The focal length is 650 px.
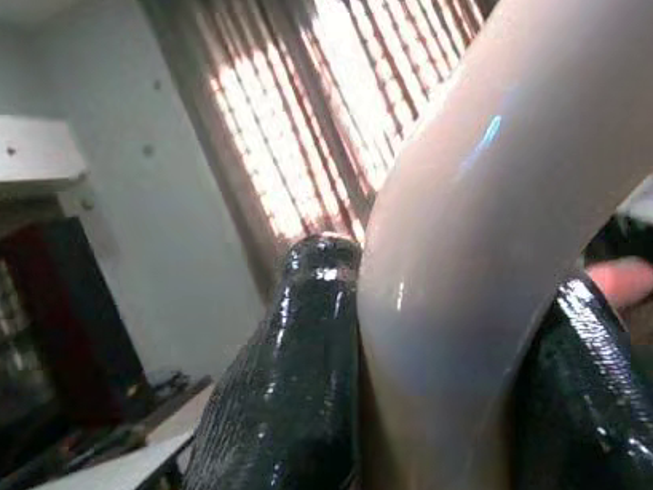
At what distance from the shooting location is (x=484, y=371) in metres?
0.07

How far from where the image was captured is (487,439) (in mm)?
71

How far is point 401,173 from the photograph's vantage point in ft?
0.23

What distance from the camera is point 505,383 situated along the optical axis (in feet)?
0.22

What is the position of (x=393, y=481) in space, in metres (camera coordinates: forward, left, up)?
(0.073, -0.008, -0.026)

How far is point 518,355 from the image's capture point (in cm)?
6.7

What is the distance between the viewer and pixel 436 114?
0.223ft

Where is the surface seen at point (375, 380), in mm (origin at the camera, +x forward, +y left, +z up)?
(71, -5, -15)

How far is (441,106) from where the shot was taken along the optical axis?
2.67 inches

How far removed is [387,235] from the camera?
0.231ft

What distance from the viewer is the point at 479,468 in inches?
2.83
